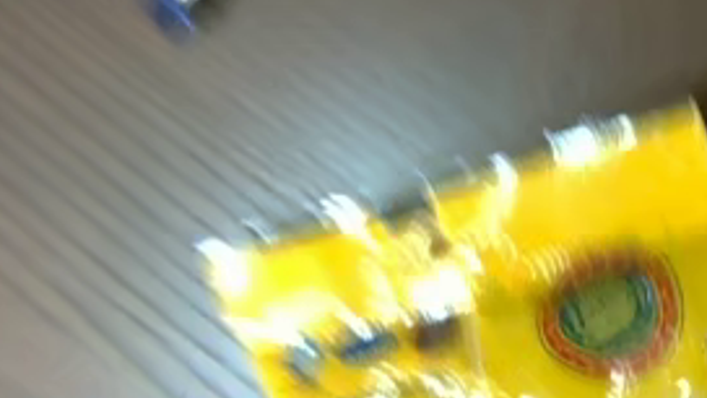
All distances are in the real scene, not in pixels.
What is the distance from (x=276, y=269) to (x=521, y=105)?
0.206 feet

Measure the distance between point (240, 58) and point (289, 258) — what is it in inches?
1.91

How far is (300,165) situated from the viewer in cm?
20.0

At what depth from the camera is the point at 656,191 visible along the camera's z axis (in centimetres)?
15.1

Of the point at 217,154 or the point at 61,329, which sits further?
the point at 61,329

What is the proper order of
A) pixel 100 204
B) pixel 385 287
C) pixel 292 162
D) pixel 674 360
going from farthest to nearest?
pixel 100 204 > pixel 292 162 > pixel 385 287 > pixel 674 360

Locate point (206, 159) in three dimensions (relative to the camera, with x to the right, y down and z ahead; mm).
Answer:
(-33, -9, 209)

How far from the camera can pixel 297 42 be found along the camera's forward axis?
195 mm

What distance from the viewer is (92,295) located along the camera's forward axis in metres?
0.228

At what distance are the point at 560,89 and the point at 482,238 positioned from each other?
0.038 meters

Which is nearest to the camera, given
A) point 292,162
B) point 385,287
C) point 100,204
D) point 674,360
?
point 674,360

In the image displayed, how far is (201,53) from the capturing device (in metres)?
0.204

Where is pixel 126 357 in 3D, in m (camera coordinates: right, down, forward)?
(-0.055, 0.040, 0.228)

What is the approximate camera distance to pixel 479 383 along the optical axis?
16.7cm

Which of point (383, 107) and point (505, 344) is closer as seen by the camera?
point (505, 344)

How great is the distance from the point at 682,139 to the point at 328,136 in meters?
0.081

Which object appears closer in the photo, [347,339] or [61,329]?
[347,339]

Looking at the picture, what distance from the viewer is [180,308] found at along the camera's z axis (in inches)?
8.62

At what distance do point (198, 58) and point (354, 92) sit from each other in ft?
0.125

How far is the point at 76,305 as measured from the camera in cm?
23.0

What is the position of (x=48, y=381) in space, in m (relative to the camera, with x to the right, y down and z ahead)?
(-0.077, 0.047, 0.238)

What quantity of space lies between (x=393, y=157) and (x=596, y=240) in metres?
0.054

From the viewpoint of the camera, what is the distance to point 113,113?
0.706 ft
